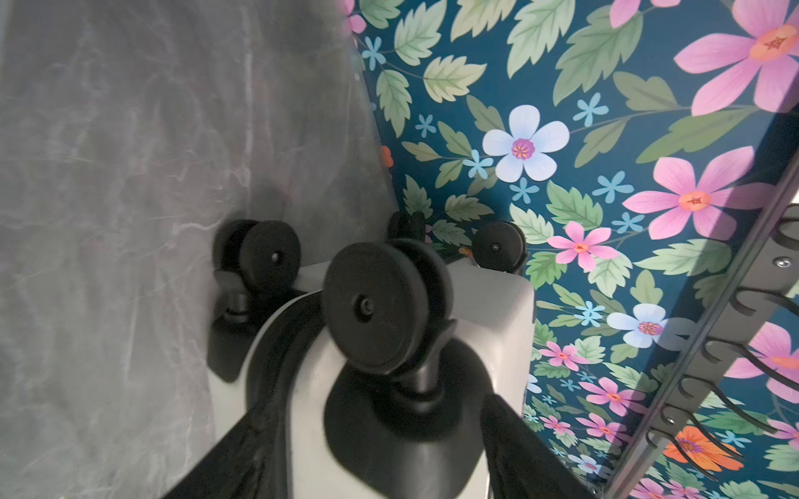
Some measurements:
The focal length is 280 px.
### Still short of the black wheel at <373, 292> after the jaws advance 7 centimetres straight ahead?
no

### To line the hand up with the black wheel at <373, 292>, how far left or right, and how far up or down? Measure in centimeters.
0.4 centimetres left; 1.6 centimetres up

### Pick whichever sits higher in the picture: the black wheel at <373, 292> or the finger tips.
the black wheel at <373, 292>

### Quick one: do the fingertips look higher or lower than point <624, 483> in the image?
higher

